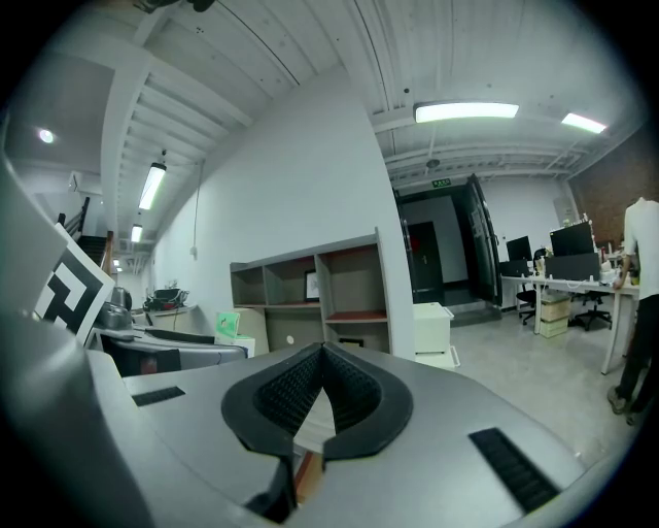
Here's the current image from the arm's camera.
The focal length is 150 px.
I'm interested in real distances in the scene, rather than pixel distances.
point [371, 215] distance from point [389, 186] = 16.1 centimeters
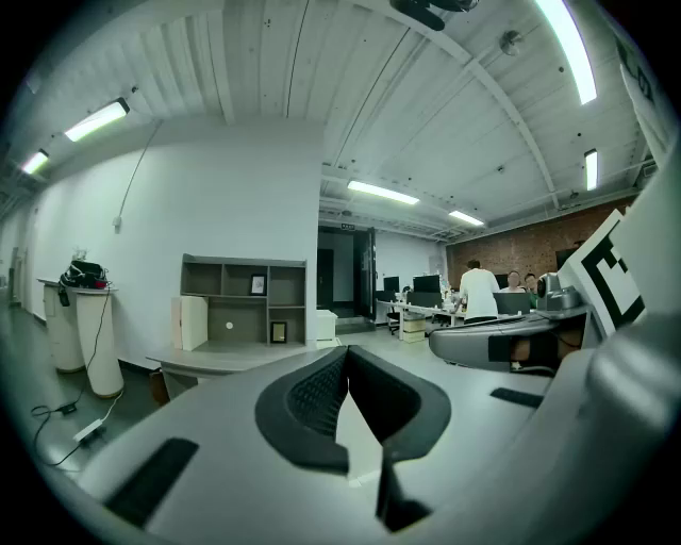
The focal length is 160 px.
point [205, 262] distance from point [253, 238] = 37.6 centimeters
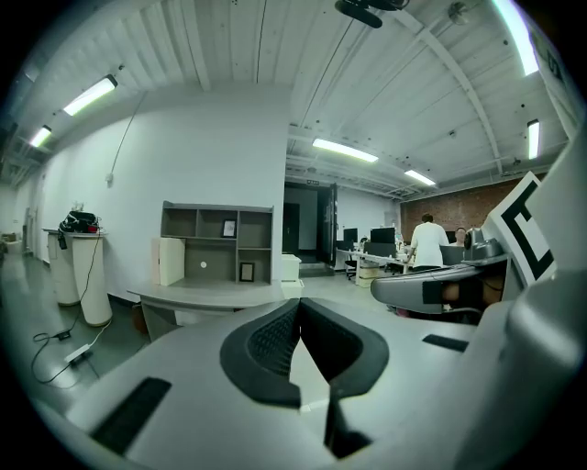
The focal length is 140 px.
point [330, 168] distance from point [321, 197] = 130.1 centimeters
